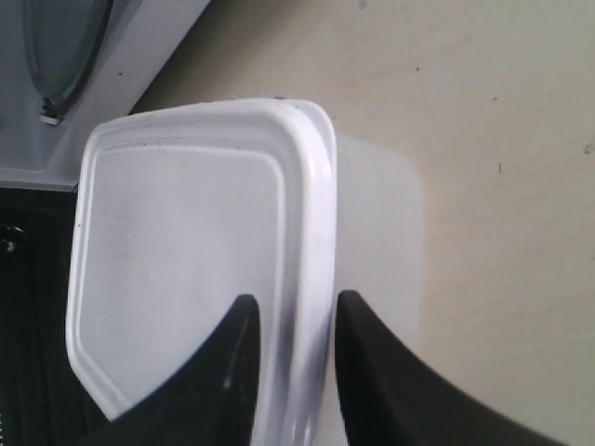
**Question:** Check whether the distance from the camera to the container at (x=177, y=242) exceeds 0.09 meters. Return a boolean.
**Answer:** True

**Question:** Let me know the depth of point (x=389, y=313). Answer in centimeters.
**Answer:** 17.3 centimeters.

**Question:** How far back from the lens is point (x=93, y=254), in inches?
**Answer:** 9.3 inches.

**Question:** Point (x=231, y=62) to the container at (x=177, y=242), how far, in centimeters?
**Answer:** 13.5 centimeters.

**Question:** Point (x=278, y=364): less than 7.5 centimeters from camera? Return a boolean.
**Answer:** False

